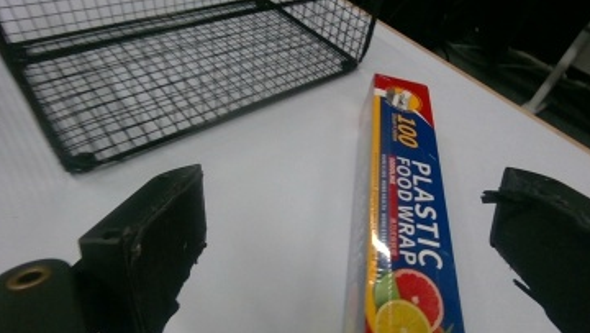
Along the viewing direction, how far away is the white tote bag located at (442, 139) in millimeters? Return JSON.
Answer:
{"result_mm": null}
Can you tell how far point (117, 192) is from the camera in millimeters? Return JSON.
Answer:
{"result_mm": 271}
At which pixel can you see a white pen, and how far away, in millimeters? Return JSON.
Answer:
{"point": null, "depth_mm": null}
